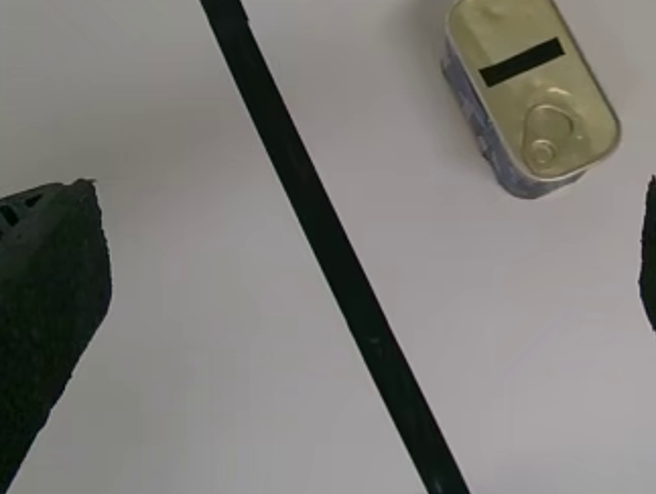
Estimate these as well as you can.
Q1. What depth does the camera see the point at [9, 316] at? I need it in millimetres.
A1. The depth is 95 millimetres.

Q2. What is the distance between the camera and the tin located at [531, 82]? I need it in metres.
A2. Close to 0.363 metres.

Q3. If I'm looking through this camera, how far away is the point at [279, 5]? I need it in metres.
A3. About 0.422 metres.

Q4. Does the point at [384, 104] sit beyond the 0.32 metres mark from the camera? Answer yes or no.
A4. Yes.

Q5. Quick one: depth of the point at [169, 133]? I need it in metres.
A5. About 0.410 metres.

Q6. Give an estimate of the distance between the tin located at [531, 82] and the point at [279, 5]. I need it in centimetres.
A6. roughly 14.5 centimetres

